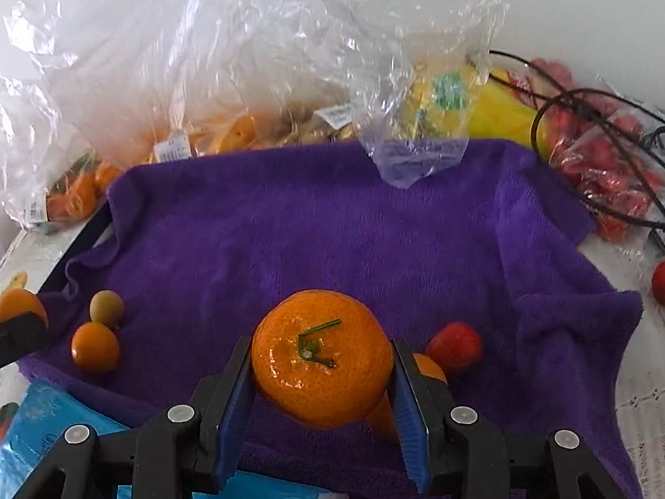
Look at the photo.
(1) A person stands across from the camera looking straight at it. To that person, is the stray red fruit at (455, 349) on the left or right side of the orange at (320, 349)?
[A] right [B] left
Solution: [B]
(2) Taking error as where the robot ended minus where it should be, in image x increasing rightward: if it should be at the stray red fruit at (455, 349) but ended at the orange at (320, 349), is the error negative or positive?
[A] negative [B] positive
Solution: [A]
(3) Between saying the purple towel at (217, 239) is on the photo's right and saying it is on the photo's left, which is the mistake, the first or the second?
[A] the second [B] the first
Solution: [B]
